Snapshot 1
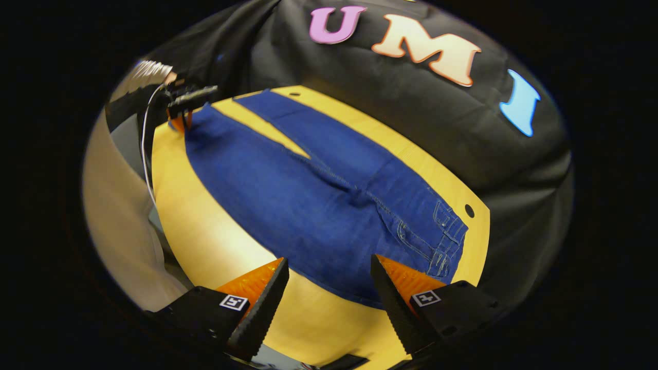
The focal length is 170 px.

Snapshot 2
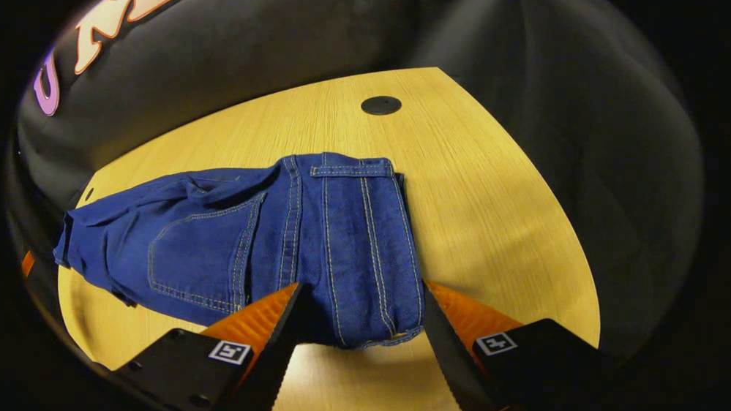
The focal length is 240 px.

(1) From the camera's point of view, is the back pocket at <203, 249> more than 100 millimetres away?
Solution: yes
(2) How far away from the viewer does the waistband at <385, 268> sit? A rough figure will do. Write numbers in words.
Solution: one hundred fifty-four millimetres
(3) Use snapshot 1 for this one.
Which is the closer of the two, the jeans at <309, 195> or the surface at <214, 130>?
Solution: the jeans at <309, 195>
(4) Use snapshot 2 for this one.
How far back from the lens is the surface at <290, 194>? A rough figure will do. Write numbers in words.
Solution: one hundred ninety-three millimetres
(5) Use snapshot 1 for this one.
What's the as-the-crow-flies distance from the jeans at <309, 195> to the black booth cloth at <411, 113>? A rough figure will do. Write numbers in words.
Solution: five hundred twenty-two millimetres
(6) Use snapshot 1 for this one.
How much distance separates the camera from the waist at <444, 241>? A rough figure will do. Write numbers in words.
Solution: two hundred seventy-three millimetres
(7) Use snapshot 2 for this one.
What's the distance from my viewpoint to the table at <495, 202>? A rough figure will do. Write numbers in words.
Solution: one hundred eighty-eight millimetres
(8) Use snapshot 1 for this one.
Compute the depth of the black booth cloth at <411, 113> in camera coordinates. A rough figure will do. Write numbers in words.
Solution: five hundred one millimetres
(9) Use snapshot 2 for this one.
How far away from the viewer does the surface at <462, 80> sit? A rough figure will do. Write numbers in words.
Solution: four hundred seventeen millimetres
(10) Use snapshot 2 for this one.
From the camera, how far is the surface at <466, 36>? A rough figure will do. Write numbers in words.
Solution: three hundred twenty millimetres
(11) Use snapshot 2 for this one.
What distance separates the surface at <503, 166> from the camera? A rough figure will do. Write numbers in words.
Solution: two hundred ten millimetres
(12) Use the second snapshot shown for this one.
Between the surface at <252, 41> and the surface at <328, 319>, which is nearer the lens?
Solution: the surface at <328, 319>
